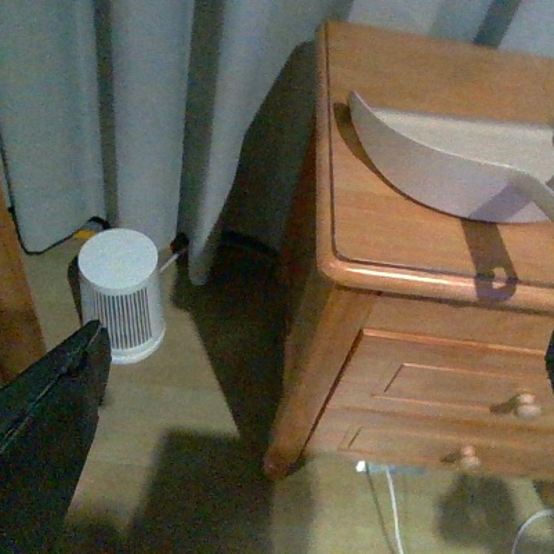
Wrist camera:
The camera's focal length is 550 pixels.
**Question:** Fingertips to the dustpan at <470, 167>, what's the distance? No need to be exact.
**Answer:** 34 cm.

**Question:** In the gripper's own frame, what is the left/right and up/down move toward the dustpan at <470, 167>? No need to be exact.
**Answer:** 13 cm to the right; 9 cm down.

